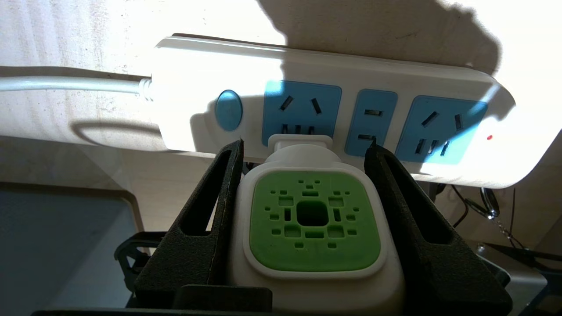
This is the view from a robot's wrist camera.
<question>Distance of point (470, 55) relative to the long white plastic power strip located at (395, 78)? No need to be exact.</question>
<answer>Approximately 5 cm.</answer>
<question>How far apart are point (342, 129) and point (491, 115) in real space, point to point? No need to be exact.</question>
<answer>Approximately 8 cm.</answer>
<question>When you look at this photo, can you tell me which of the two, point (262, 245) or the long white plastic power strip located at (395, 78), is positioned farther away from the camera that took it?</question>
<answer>The long white plastic power strip located at (395, 78).</answer>
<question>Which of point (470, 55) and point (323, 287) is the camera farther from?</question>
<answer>Point (470, 55).</answer>
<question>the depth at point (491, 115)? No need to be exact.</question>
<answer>Approximately 15 cm.</answer>
